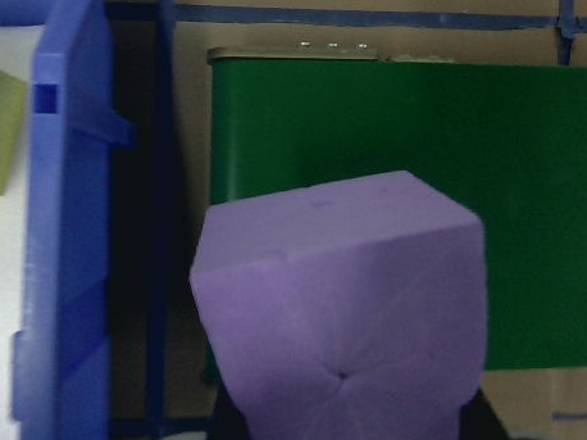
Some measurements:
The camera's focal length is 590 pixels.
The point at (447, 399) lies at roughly 13.5 cm from the camera.
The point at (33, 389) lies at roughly 21.0 cm from the camera.
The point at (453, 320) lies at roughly 13.2 cm from the camera.
